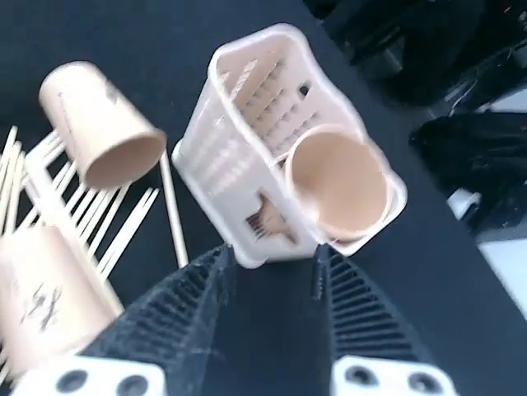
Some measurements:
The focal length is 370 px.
> Which lies at a shorter distance from the camera: the paper cup near (114, 144) or the pale wooden chopstick near (140, 216)?
the paper cup
> I need the width of the paper cup near (114, 144).
62 mm
> Work out how far the basket near (266, 92) is from the camera's viewpoint.
321 mm
